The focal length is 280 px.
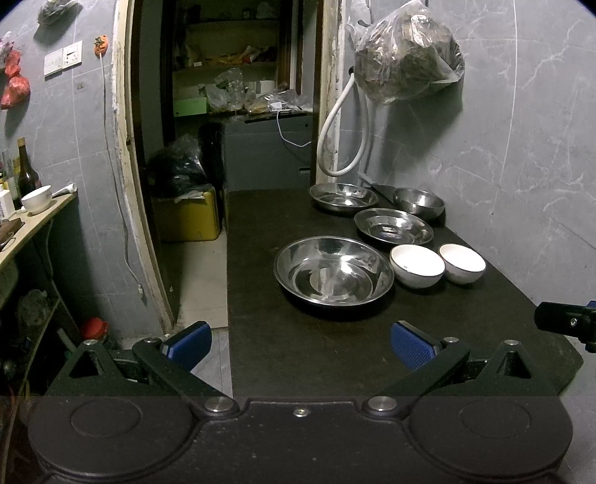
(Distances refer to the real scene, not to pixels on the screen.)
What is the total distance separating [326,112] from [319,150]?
203 millimetres

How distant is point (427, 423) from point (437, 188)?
671mm

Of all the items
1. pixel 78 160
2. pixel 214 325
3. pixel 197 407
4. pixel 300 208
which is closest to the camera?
pixel 197 407

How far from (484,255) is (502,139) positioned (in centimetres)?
24.1

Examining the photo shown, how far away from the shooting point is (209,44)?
1533 mm

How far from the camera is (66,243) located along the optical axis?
83.3 cm

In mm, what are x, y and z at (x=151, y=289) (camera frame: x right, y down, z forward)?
(-652, 139, 1077)

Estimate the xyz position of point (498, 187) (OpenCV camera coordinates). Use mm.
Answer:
(379, -135, 426)

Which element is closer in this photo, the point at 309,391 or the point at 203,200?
the point at 309,391

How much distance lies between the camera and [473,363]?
0.08 meters

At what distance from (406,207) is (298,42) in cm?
178.9

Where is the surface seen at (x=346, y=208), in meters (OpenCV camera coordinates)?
(0.096, -0.106, 0.587)

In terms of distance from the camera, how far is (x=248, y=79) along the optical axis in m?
1.80

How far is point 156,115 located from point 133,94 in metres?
1.14

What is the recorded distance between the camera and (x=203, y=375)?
104.8 cm

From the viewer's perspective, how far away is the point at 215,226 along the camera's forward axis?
1.92 m

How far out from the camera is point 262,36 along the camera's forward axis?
5.238 feet

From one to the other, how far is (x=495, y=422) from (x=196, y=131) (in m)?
2.21

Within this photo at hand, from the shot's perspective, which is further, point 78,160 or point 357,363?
point 78,160

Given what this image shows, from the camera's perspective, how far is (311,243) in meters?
0.44

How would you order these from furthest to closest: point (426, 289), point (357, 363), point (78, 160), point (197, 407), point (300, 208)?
point (78, 160) > point (300, 208) > point (426, 289) > point (357, 363) > point (197, 407)

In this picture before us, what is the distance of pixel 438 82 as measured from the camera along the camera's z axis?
45.2cm

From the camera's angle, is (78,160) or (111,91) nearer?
(111,91)
